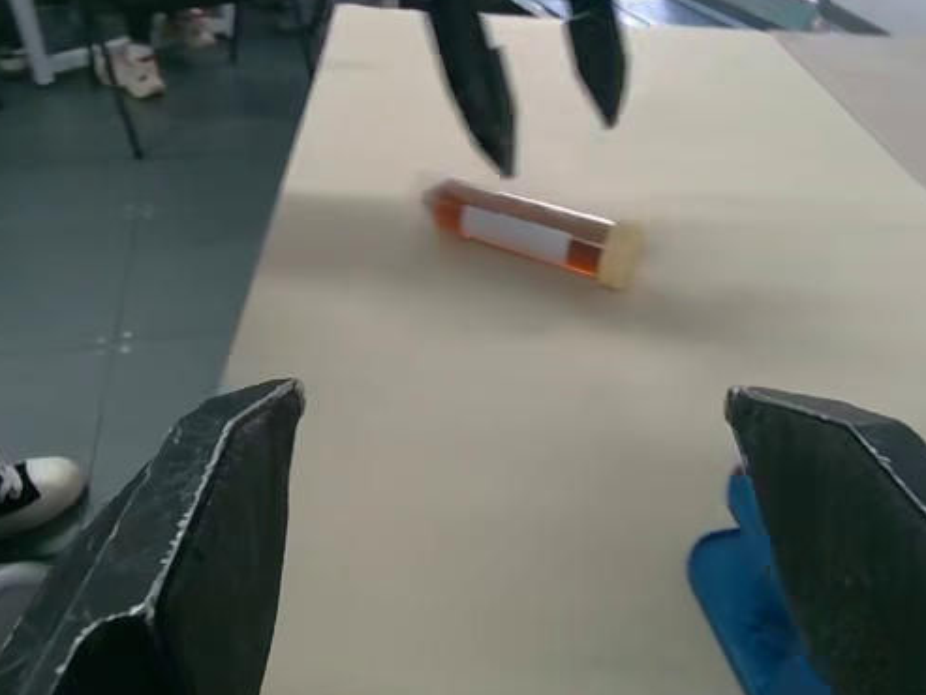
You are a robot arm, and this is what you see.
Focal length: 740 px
width of the cream-capped red test tube? Reply in plain English. Answer: About 2.7 centimeters.
how far away is the cream-capped red test tube from the camera in this shot
Reply in plain English. Answer: Its depth is about 33.0 centimeters.
How long is the cream-capped red test tube from one end to the other? Reply in plain English. Answer: Looks like 10.4 centimeters.
